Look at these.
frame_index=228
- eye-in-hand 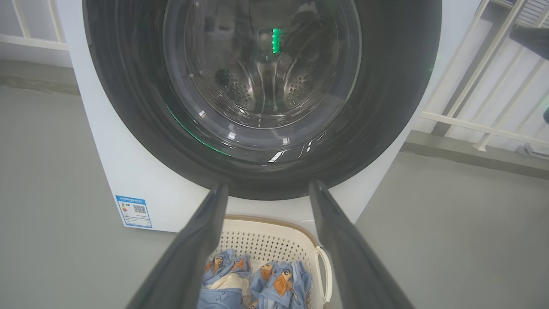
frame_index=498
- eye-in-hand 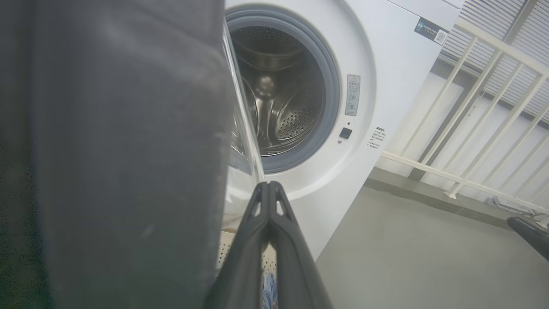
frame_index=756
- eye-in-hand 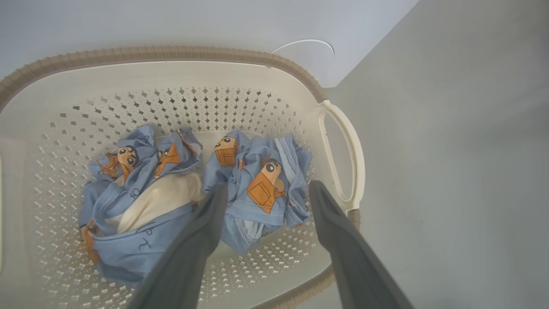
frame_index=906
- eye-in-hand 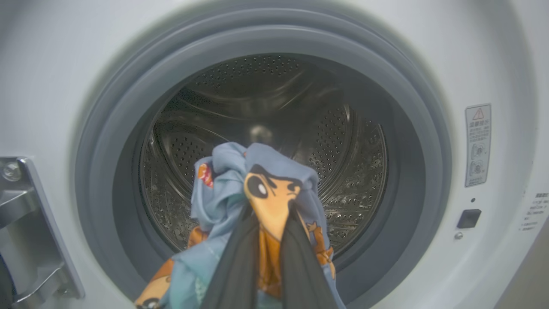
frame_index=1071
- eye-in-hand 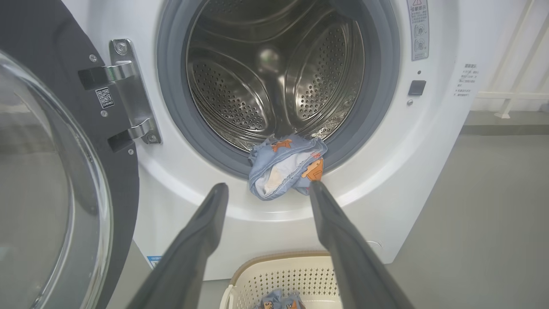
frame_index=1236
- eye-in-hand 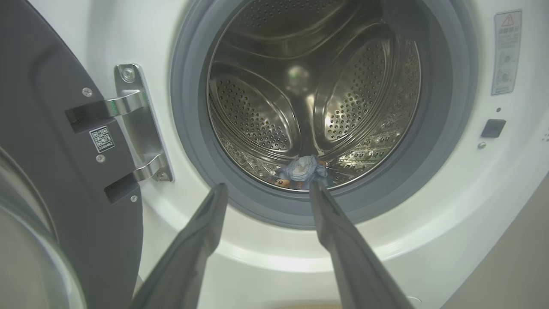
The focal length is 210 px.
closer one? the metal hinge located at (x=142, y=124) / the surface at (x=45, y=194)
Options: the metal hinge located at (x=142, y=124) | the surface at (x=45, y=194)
the surface at (x=45, y=194)
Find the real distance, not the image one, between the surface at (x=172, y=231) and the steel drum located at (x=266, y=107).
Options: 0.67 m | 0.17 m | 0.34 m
0.34 m
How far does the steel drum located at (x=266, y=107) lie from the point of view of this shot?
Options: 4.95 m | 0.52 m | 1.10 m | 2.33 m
0.52 m
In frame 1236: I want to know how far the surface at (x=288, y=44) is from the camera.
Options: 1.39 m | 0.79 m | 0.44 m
0.44 m
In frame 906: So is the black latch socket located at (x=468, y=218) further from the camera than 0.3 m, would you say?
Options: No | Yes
No
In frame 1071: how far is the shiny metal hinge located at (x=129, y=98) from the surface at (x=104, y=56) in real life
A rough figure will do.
0.05 m
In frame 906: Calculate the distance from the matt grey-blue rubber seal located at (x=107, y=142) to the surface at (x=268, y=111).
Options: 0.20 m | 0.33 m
0.33 m
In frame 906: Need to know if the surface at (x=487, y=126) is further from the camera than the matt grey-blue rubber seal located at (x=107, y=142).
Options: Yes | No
Yes
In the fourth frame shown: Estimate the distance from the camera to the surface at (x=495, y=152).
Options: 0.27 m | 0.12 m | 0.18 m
0.18 m
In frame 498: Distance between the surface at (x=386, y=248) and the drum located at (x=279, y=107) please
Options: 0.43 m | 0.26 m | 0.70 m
0.70 m
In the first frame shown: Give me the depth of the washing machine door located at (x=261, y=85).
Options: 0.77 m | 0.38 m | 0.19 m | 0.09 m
0.38 m
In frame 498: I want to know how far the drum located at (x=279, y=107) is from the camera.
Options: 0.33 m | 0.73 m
0.73 m
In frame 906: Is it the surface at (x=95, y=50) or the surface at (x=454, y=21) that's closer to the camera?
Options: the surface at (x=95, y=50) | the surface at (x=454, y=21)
the surface at (x=95, y=50)
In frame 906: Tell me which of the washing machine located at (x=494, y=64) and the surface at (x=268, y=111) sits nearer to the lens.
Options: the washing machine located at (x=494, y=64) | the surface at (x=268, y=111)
the washing machine located at (x=494, y=64)
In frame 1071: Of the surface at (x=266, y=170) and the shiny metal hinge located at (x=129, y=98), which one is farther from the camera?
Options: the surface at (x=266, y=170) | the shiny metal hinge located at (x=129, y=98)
the surface at (x=266, y=170)
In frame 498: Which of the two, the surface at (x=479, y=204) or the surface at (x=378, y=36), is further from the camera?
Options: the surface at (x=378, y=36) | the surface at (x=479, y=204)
the surface at (x=479, y=204)
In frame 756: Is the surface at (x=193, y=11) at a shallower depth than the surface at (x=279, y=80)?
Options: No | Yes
Yes
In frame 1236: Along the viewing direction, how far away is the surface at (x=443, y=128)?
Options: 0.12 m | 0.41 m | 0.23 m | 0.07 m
0.23 m
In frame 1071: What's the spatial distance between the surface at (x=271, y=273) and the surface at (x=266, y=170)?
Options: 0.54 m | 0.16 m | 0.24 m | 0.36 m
0.24 m
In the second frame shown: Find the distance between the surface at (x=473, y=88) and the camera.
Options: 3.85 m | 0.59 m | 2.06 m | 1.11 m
1.11 m
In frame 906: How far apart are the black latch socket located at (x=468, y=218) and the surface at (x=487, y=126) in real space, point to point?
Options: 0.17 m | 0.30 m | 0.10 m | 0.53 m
0.10 m
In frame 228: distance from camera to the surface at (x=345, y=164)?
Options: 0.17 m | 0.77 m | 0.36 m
0.36 m
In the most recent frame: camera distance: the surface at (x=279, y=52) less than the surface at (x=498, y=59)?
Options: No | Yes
No
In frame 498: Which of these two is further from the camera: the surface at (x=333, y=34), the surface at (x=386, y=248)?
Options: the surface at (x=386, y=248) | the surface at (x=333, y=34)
the surface at (x=386, y=248)
